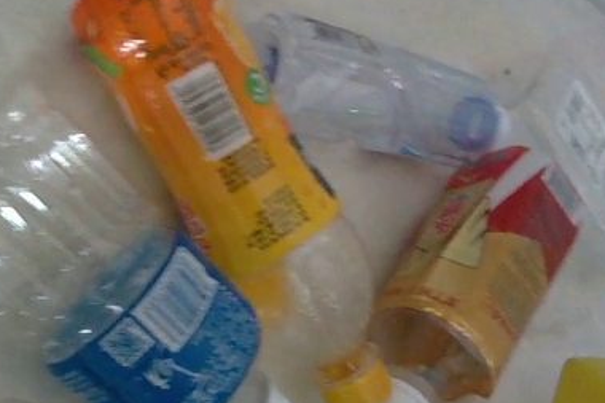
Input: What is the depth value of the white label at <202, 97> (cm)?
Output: 23.2 cm.
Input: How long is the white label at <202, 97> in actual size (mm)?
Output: around 34 mm
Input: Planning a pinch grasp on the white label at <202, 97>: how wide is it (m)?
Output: I'd say 0.018 m.
